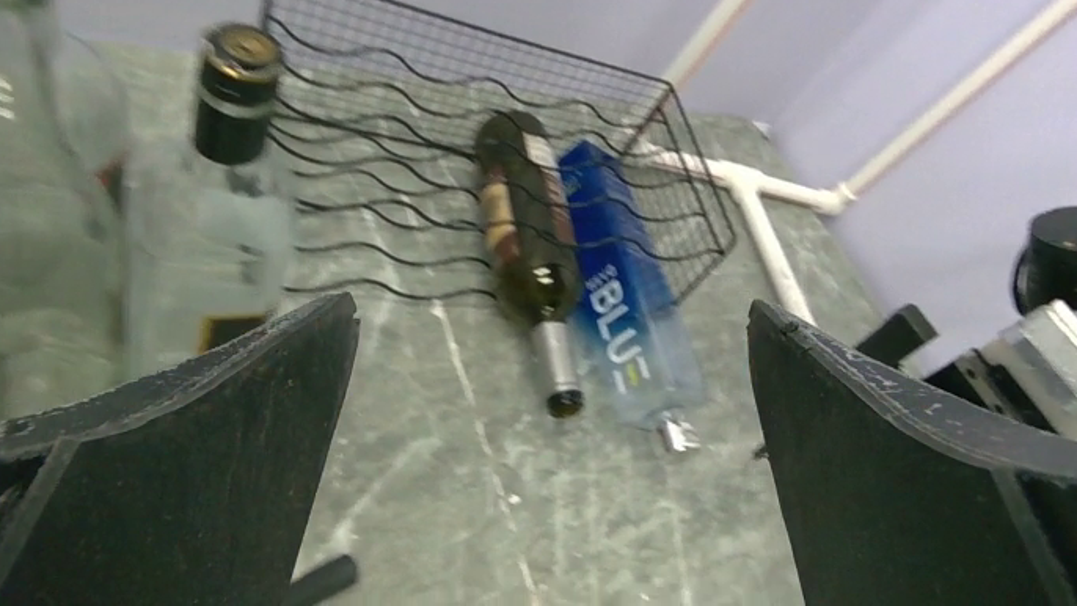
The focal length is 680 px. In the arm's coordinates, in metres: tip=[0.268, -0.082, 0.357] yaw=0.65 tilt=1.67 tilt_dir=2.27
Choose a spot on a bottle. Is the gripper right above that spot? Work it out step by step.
Bottle: at (526, 214)
Where the gripper would land: below the picture
Offset right in the picture: about 0.083 m
Offset up in the picture: about 0.320 m
Picture right, in the arm's axes = (cos(yaw), sin(yaw)) = (cos(0.65), sin(0.65)) = (0.796, 0.605)
Picture up, in the arm's axes = (-sin(yaw), cos(yaw)) = (-0.605, 0.796)
Move = offset right * picture right + offset up * picture up = 0.083 * (0.796, 0.605) + 0.320 * (-0.605, 0.796) = (-0.128, 0.305) m
New position = tip + move = (0.268, -0.082) + (-0.128, 0.305) = (0.140, 0.223) m
Distance to move = sqrt((-0.128)^2 + 0.305^2) = 0.331 m
Lined up (within 0.02 m)? 0.331 >= 0.02, so no
